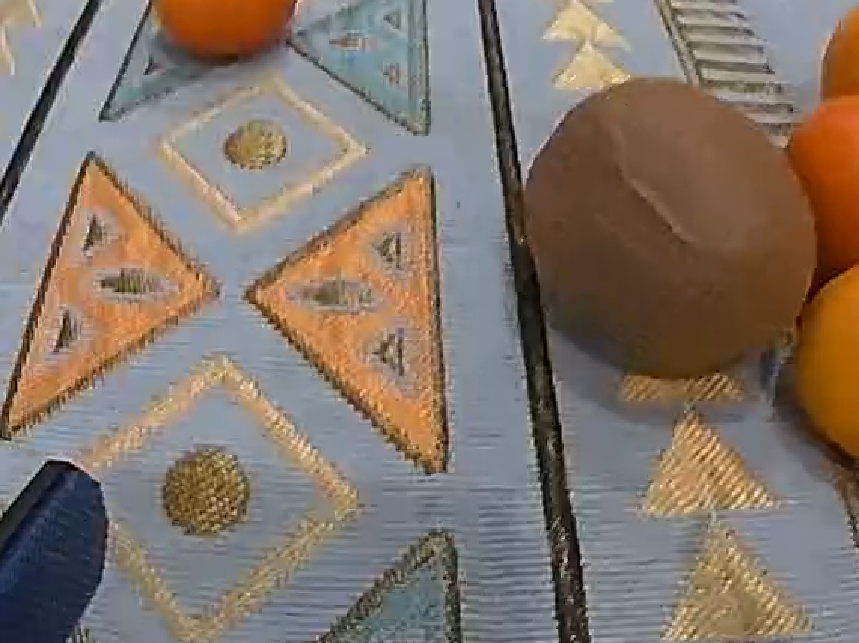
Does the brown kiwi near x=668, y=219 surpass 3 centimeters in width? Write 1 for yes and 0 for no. 1
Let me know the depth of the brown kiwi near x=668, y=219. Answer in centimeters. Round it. about 17 centimeters
